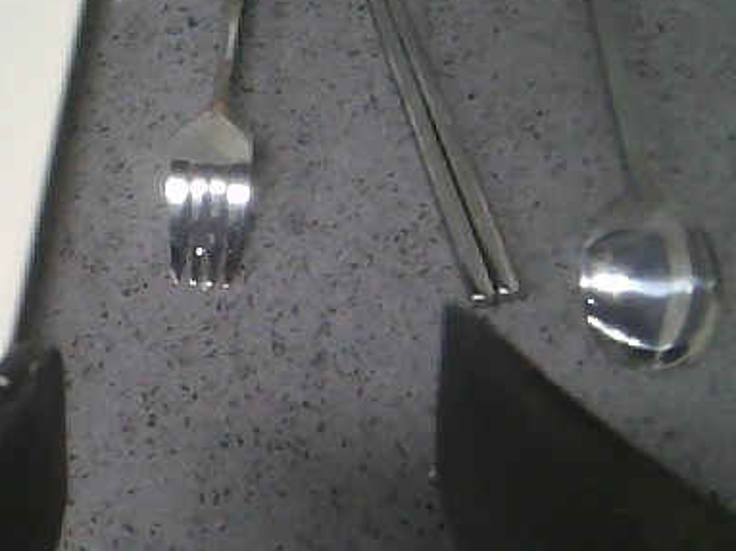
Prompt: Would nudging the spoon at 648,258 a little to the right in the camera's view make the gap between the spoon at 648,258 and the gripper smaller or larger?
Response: Larger

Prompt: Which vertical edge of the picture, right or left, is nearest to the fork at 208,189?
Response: Left

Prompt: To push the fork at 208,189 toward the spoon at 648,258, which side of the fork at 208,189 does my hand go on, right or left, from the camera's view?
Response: Left

